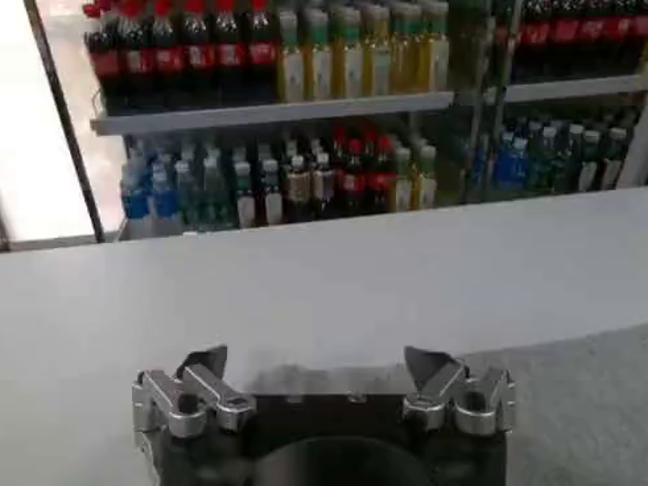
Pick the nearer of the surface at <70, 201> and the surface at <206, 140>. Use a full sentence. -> Looking at the surface at <70, 201> and the surface at <206, 140>, the camera sits closer to the surface at <206, 140>.
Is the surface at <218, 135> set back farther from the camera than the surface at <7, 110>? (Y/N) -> N.
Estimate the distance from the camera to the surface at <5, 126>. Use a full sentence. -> By my estimate, the surface at <5, 126> is 1.59 m from the camera.
